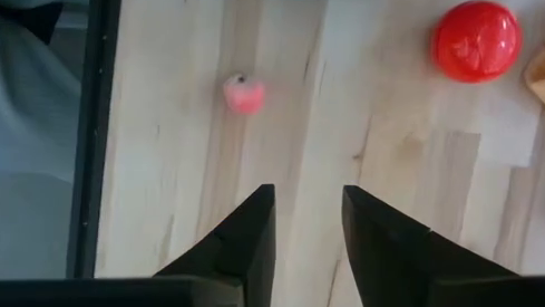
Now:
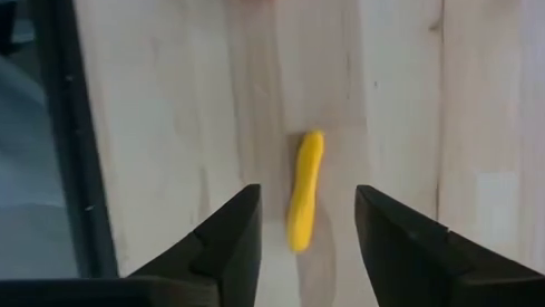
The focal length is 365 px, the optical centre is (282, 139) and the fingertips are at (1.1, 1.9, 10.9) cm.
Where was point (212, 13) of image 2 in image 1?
[203, 114]
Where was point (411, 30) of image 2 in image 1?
[340, 156]
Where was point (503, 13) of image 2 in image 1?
[408, 157]
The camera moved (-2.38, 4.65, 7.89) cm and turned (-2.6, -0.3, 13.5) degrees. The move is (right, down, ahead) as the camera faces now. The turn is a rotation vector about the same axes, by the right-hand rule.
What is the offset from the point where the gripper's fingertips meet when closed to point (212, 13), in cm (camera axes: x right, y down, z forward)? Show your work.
Match in image 1: (203, 114)
Lens distortion: small
With the camera's turn undone = (203, 114) rotated by (2.6, 0.3, -13.5) degrees = (199, 116)
Parallax in y = 116 − 13 = 103 px
Pixels from centre = 116 − 139 = -23 px
Depth = (focal length × move down − pixels from centre × move ahead) / parallax = (365 × 4.65 − (-23) × 7.89) / 103 = (1697.25 − (-181.47)) / 103 = 1878.72 / 103 = 18.2 cm
Right of the camera = (x − centre x) × depth / focal length = (212 − 282) × 18.2 / 365 = -3.5 cm
Down from the camera = (y − centre y) × depth / focal length = (13 − 139) × 18.2 / 365 = -6.3 cm
From the fingertips = (right, down, depth) − fingertips = (-3.5, -6.3, 18.2) − (1.1, 1.9, 10.9) = (-4.6, -8.2, 7.3) cm
Between the fingers? no
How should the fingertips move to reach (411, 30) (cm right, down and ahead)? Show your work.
Match in image 1: (340, 156)
Lens distortion: small
With the camera's turn undone = (340, 156) rotated by (2.6, 0.3, -13.5) degrees = (342, 125)
Parallax in y = 125 − 30 = 95 px
Pixels from centre = 125 − 139 = -14 px
Depth = (focal length × move down − pixels from centre × move ahead) / parallax = (365 × 4.65 − (-14) × 7.89) / 95 = (1697.25 − (-110.46)) / 95 = 1807.71 / 95 = 19.0 cm
Right of the camera = (x − centre x) × depth / focal length = (411 − 282) × 19.0 / 365 = 6.7 cm
Down from the camera = (y − centre y) × depth / focal length = (30 − 139) × 19.0 / 365 = -5.7 cm
From the fingertips = (right, down, depth) − fingertips = (6.7, -5.7, 19.0) − (1.1, 1.9, 10.9) = (5.6, -7.6, 8.1) cm
Between the fingers? no
